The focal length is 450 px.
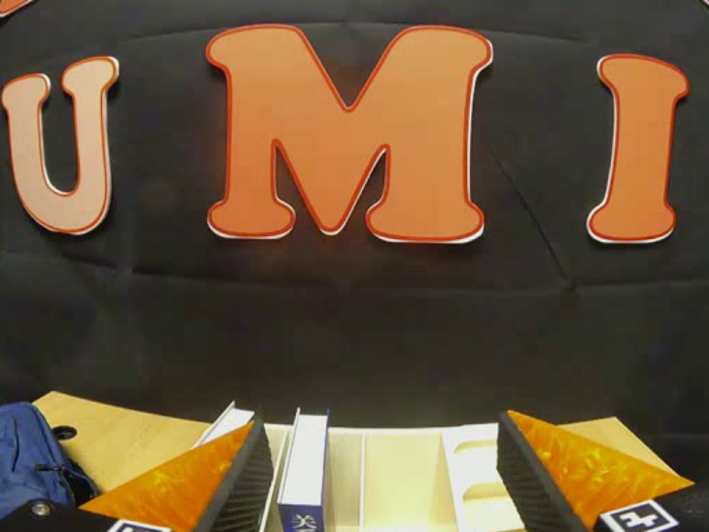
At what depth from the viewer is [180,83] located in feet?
1.74

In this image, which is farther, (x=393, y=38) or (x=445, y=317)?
(x=445, y=317)

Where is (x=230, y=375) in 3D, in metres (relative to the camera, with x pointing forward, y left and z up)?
(0.693, 0.204, -0.207)

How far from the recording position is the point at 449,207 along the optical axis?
0.56 meters

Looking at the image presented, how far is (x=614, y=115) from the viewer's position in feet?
1.66

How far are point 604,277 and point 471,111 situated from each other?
338 mm

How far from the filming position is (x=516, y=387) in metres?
0.66

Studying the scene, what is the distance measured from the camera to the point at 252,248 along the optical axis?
602 millimetres

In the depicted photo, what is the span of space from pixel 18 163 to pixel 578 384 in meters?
1.03

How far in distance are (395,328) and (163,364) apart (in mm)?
400

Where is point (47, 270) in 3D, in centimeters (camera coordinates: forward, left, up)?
(63.6, 53.2, -2.0)

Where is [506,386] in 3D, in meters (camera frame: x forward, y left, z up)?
(0.662, -0.243, -0.224)

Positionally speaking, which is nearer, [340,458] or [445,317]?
[340,458]

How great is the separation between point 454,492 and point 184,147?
1.874 feet

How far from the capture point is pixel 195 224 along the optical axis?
597 mm

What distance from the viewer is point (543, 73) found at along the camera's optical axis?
1.628 feet

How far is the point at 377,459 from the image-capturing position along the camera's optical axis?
454 mm

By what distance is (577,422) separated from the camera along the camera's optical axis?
2.247 ft

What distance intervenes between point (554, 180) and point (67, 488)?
0.77 meters

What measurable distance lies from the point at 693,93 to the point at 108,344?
1.07 meters

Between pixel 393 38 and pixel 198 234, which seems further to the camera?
pixel 198 234
